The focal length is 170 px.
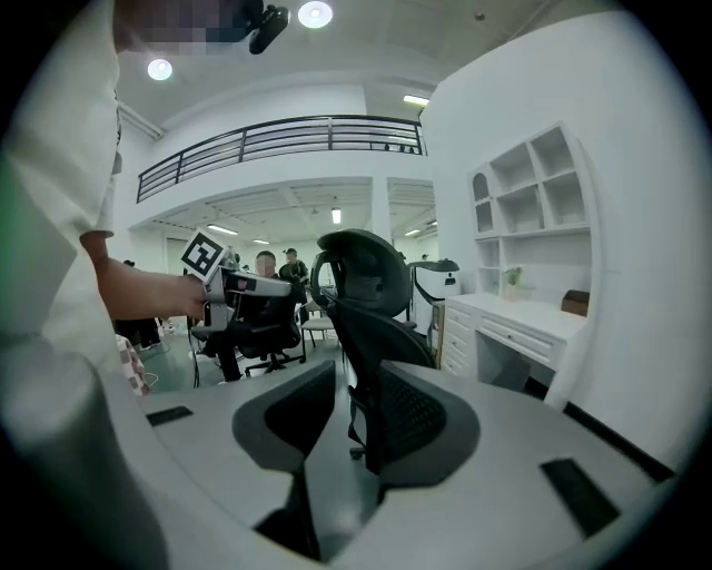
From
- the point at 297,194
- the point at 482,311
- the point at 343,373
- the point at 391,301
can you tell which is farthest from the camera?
the point at 297,194

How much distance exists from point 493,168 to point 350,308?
167.9 centimetres

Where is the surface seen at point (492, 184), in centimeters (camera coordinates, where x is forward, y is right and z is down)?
(104.5, 110.7, -79.3)

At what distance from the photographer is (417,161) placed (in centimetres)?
226.1

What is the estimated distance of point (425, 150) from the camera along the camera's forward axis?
2375 mm

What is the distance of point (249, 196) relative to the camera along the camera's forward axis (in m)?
2.796

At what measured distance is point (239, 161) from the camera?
6.981ft

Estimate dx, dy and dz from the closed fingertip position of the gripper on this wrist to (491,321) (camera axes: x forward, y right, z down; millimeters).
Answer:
(764, 840, 201)

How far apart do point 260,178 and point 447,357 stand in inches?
129.01

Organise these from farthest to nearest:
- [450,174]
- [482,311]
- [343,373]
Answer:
[450,174] > [343,373] > [482,311]

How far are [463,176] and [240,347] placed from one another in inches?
113.78

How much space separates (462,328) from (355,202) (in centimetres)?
357.9

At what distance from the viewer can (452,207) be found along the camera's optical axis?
1.929 meters

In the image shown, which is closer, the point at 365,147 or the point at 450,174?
the point at 450,174

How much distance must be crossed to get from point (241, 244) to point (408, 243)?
18.634 ft

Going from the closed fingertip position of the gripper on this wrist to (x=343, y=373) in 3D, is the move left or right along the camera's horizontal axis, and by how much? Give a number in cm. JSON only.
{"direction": "left", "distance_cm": 14.1}

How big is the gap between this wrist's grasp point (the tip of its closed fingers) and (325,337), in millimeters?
2537

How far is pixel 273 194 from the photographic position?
9.450ft

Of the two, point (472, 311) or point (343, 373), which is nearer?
point (472, 311)

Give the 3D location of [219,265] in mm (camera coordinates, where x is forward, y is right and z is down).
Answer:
(215, -213, -23)

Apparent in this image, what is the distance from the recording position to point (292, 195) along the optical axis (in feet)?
9.631

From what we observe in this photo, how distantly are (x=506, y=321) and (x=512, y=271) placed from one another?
1.710 ft

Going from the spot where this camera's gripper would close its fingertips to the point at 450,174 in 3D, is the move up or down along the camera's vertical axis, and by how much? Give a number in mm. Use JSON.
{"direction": "up", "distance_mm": 1445}

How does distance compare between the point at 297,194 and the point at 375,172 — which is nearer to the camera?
the point at 375,172

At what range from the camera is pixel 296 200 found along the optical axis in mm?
3232

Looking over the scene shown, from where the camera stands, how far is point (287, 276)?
1.598 meters

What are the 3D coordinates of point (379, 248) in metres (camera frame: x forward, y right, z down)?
(0.295, 0.040, -0.057)
